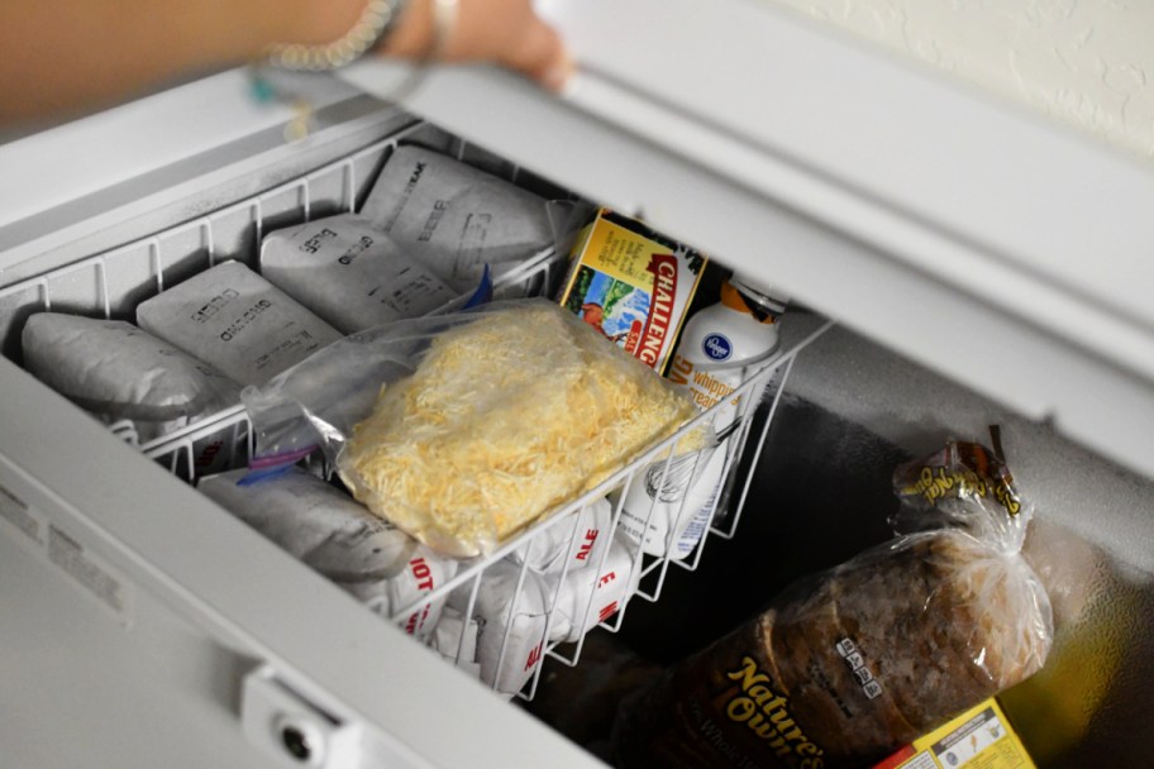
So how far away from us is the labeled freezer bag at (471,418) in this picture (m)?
1.13 m.
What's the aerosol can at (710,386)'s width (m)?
0.06 m.
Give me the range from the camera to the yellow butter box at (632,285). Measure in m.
1.30 m.
